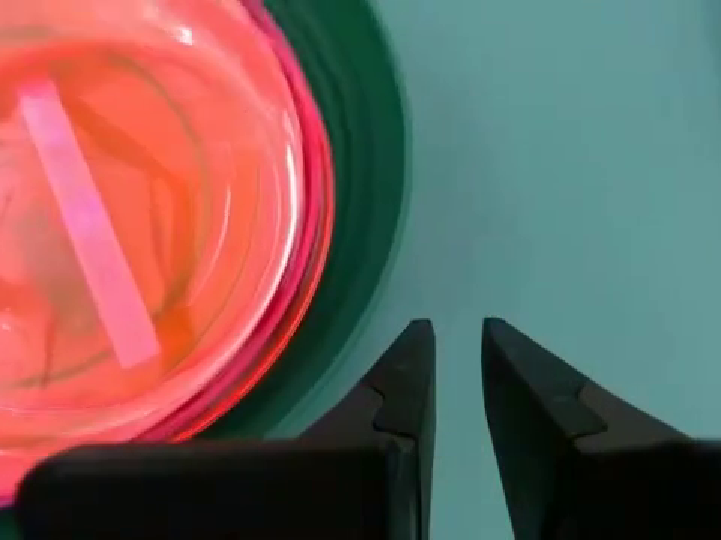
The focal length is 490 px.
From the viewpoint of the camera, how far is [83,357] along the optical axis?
0.16m

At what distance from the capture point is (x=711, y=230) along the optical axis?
237mm

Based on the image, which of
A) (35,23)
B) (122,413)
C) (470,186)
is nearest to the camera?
(122,413)

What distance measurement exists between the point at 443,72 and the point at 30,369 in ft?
0.66

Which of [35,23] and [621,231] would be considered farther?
[621,231]

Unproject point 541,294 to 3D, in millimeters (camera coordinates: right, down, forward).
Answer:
(83, 11, 215)

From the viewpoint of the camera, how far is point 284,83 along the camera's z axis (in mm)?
185

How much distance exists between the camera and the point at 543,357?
82 millimetres

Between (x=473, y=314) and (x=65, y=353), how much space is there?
149 mm

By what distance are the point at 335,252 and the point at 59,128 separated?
4.10 inches

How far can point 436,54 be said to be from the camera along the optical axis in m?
0.23

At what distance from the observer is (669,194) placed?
237mm

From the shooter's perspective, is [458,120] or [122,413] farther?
[458,120]

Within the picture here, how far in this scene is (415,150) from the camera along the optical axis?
0.22 meters

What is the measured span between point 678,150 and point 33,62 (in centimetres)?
28.9

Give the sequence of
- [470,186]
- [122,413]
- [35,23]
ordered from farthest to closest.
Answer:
[470,186] → [35,23] → [122,413]

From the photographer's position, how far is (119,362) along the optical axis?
0.520 ft

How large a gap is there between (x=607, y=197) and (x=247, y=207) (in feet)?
0.56

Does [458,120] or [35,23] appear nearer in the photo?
[35,23]

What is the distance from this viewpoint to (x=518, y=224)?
8.68 inches

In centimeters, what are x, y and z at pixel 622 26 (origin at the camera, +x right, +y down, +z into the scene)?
(14.4, -13.5, 25.4)

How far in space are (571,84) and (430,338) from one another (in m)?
0.21

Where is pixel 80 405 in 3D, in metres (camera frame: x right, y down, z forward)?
(-0.082, 0.040, 0.150)
